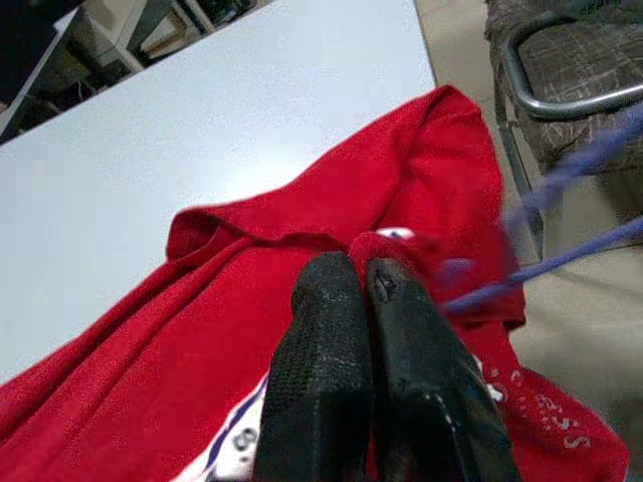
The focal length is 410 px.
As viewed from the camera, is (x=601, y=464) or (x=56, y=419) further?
(x=56, y=419)

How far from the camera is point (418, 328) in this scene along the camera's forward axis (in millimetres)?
64

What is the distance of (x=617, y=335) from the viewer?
0.790 metres

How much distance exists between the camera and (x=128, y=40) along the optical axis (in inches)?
41.09

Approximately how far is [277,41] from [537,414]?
0.438 meters

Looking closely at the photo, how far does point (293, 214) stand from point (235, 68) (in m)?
0.294

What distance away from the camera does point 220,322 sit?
0.216 m

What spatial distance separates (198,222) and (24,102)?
780mm

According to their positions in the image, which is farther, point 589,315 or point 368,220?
point 589,315

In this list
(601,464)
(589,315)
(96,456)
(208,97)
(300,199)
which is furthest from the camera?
(589,315)

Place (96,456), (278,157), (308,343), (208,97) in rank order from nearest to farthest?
1. (308,343)
2. (96,456)
3. (278,157)
4. (208,97)

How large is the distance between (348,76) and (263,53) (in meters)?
0.139

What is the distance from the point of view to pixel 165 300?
0.247 m

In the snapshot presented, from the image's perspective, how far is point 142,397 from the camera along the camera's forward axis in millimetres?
214

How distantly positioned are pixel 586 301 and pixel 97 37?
1.271 m

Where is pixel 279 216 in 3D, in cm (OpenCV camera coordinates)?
(-2.7, -1.7, 25.1)

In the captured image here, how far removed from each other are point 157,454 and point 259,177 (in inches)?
8.76

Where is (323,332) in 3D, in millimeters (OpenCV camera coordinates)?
(0, 14, 63)

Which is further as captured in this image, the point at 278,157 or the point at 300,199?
the point at 278,157

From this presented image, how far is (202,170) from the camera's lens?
392mm

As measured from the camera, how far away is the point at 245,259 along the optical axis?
0.229 metres

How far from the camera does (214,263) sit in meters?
0.239

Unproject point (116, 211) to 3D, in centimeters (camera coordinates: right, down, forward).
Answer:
(-21.5, -3.4, 42.1)
